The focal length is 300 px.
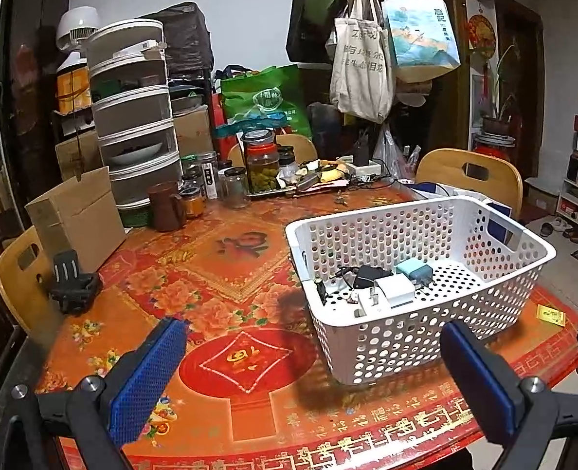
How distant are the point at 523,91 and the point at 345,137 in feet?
7.85

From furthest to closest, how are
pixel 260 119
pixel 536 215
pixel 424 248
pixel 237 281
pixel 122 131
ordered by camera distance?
pixel 536 215 → pixel 260 119 → pixel 122 131 → pixel 237 281 → pixel 424 248

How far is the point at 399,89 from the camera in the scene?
1.03 m

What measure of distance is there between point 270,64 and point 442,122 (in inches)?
58.13

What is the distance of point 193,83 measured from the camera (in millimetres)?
1130

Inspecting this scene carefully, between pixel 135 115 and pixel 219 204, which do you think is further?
pixel 219 204

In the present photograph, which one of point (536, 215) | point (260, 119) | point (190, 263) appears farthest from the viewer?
point (536, 215)

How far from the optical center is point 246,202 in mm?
850

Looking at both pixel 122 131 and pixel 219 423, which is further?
pixel 122 131

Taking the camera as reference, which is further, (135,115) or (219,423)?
(135,115)

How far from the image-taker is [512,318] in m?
0.30

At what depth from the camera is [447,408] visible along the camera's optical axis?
9.92 inches

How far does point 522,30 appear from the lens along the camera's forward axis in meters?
1.73

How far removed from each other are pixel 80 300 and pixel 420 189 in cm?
97.1

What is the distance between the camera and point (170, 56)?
1055 millimetres

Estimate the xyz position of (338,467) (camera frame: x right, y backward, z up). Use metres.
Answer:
(0.043, -0.221, -0.225)

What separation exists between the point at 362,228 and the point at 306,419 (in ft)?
0.91

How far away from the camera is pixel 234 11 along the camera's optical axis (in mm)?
1290

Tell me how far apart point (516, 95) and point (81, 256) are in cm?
311.9

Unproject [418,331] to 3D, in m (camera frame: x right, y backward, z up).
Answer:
(0.122, -0.256, -0.093)

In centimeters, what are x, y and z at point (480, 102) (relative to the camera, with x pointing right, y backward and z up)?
(159.3, -195.0, 112.3)

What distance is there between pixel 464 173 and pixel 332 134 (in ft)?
2.46

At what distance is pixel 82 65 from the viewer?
3.282 feet
